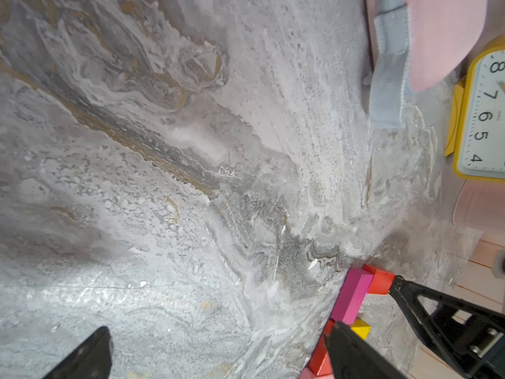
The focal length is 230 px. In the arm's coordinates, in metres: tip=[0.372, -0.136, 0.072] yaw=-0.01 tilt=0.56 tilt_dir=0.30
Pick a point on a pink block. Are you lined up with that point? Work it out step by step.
Pink block: pixel (359, 278)
Where the gripper would land: (175, 267)
Error right in the image ≈ 0.200 m
Error up in the image ≈ -0.068 m
Image right, in the arm's axes = (cos(yaw), sin(yaw)) = (cos(-0.01), sin(-0.01)) = (1.000, -0.010)
Image up, in the arm's axes = (-sin(yaw), cos(yaw)) = (0.010, 1.000)
Move = error right × image right + error up × image up = 0.200 × (1.000, -0.010) + (-0.068) × (0.010, 1.000) = (0.199, -0.070) m
New position = tip + move = (0.372, -0.136) + (0.199, -0.070) = (0.571, -0.206) m
Length of the move = √(0.199² + (-0.070)²) = 0.211 m
Lined up (within 0.02 m)? 0.211 ≥ 0.02, so no
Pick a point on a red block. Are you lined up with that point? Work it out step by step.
Red block: pixel (384, 277)
Where the gripper would land: (175, 267)
Error right in the image ≈ 0.251 m
Error up in the image ≈ -0.081 m
Image right, in the arm's axes = (cos(yaw), sin(yaw)) = (cos(-0.01), sin(-0.01)) = (1.000, -0.010)
Image up, in the arm's axes = (-sin(yaw), cos(yaw)) = (0.010, 1.000)
Move = error right × image right + error up × image up = 0.251 × (1.000, -0.010) + (-0.081) × (0.010, 1.000) = (0.250, -0.084) m
New position = tip + move = (0.372, -0.136) + (0.250, -0.084) = (0.622, -0.220) m
Length of the move = √(0.250² + (-0.084)²) = 0.264 m
Lined up (within 0.02 m)? 0.264 ≥ 0.02, so no
